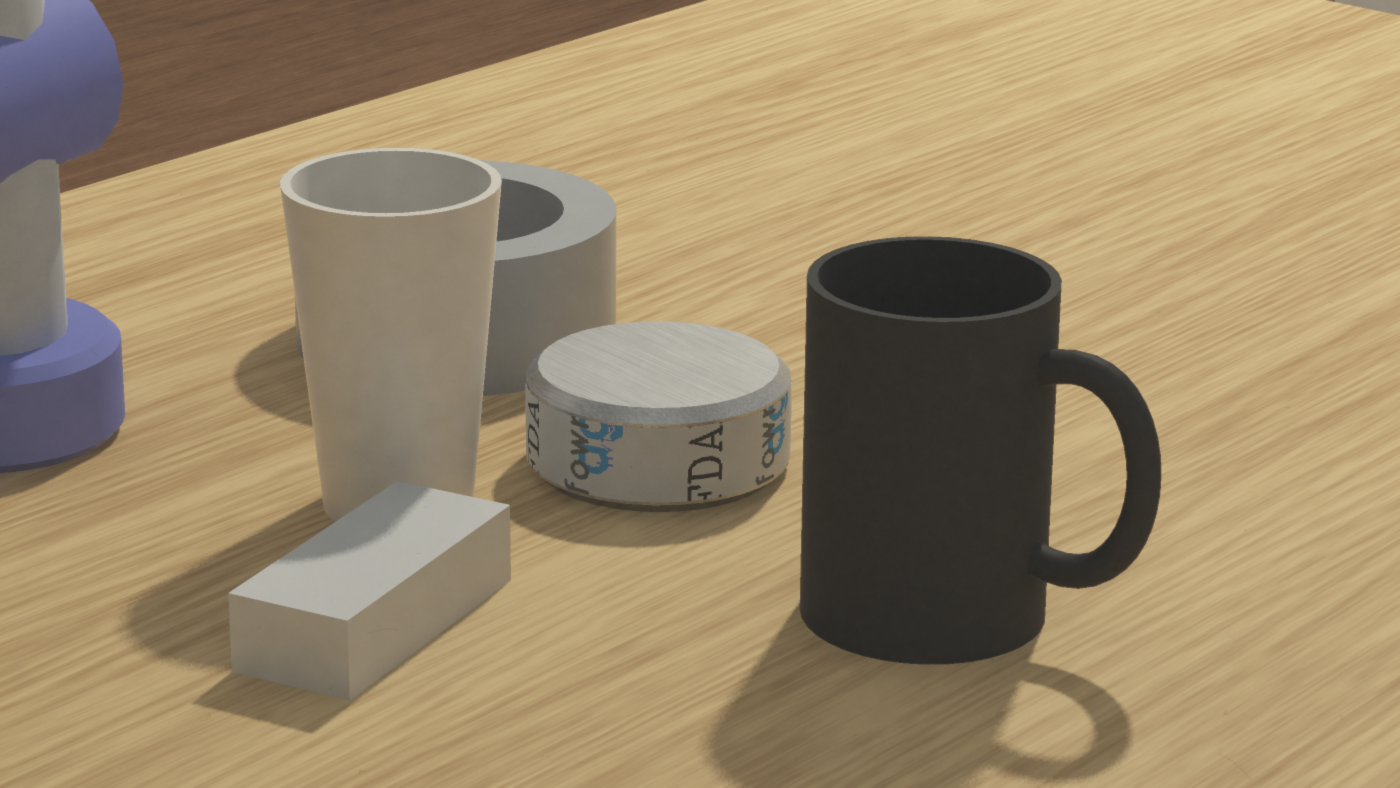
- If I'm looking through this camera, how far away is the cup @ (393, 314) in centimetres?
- About 106.3 cm
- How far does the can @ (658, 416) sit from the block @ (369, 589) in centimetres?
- About 13.7 cm
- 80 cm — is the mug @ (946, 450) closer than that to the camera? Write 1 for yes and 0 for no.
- 0
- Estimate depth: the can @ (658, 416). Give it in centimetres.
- About 110.0 cm
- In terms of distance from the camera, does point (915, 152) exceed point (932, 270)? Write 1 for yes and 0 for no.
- 1
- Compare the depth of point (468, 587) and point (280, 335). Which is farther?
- Point (280, 335)
